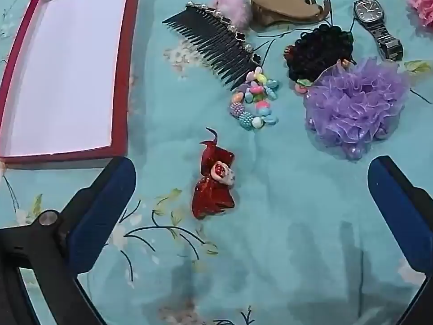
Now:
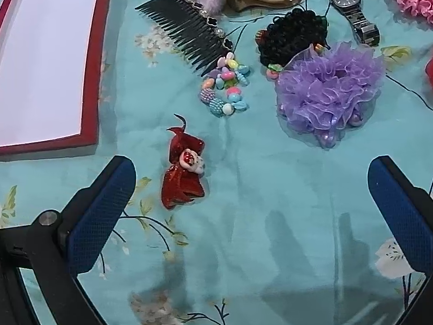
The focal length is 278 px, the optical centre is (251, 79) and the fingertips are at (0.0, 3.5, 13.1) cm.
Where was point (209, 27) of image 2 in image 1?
[237, 42]
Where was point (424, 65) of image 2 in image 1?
out of view
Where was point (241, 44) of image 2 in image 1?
[270, 59]
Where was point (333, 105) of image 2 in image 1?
[361, 119]
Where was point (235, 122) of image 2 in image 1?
[265, 135]
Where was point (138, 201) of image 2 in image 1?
[169, 212]
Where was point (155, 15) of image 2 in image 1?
[183, 30]
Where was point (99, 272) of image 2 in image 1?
[127, 280]
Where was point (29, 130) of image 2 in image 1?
[57, 139]
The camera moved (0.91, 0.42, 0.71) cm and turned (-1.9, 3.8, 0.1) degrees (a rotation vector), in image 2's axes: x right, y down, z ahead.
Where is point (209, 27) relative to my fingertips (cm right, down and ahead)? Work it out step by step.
Match in image 1: (237, 42)
Lens distortion: small
Without the rotation = (237, 42) rotated by (1.9, -3.8, -0.1) degrees = (218, 32)
Disparity in x = 218 - 209 = 9 px, too small to triangulate
Depth ≈ 26.2 cm
Right of the camera = (x - centre x) · depth / focal length = (209 - 251) · 26.2 / 278 = -4.0 cm
Down from the camera = (y - centre y) · depth / focal length = (27 - 79) · 26.2 / 278 = -4.9 cm
From the fingertips = (right, down, depth) - fingertips = (-4.0, -4.9, 26.2) - (0.0, 3.5, 13.1) = (-4.0, -8.4, 13.1) cm
Between the fingers? no
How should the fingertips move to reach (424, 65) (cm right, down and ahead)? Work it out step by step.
Match in image 1: out of view, so can't triangulate
Depth ≈ 19.7 cm
Right of the camera ≈ 14.3 cm
Down from the camera ≈ -1.1 cm
From the fingertips = (right, down, depth) - fingertips = (14.3, -1.1, 19.7) - (0.0, 3.5, 13.1) = (14.3, -4.6, 6.6) cm
Between the fingers? no
